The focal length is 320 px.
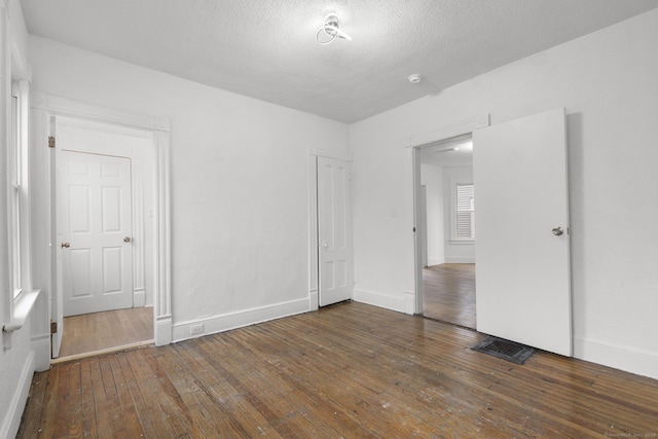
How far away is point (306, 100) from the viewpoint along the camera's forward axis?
3.90 m

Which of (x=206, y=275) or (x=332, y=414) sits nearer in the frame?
(x=332, y=414)

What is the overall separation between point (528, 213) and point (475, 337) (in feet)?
4.30

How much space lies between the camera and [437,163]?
8.36m

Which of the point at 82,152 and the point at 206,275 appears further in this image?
the point at 82,152

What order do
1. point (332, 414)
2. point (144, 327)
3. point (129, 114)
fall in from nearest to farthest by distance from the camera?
point (332, 414)
point (129, 114)
point (144, 327)

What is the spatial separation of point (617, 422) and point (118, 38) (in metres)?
4.36

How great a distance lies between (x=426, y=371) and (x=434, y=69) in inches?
109

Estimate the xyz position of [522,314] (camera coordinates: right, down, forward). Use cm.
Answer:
(178, 87, 291)

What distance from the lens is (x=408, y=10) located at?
7.45 feet

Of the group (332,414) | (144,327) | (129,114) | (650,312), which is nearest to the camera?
(332,414)

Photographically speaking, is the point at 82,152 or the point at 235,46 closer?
the point at 235,46

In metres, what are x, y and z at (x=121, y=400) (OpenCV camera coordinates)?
(-1.39, 1.21, 2.13)

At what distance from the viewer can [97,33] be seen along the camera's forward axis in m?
2.52

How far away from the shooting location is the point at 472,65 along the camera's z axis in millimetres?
3062

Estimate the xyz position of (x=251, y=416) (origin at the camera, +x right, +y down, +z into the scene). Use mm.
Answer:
(-475, 1207, 1940)

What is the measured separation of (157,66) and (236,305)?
2.57m

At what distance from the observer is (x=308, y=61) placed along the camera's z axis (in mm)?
2949

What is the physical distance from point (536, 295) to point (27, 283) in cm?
411

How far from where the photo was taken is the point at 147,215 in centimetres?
452

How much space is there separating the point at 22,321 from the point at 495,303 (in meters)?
3.60

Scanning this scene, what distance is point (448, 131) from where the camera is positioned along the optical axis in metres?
3.55

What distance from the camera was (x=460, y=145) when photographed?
6453 millimetres
